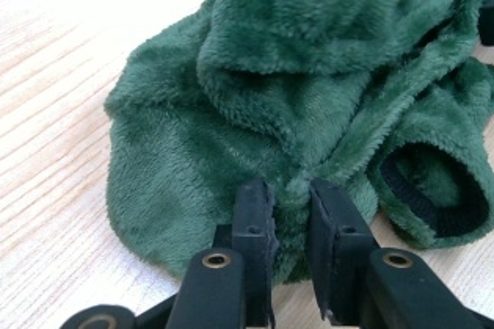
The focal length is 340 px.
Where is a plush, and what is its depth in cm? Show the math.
Pixel: (287, 91)
Opposite edges: (112, 141), (482, 141)
Size in the image = 482 - 112 = 370 px
Physical size ~ 12.6 cm
Distance = focal length * physical size / size in the image = 340 * 12.6 / 370 = 11.6 cm
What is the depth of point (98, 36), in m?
0.174
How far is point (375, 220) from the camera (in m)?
0.148
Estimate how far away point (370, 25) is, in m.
0.116
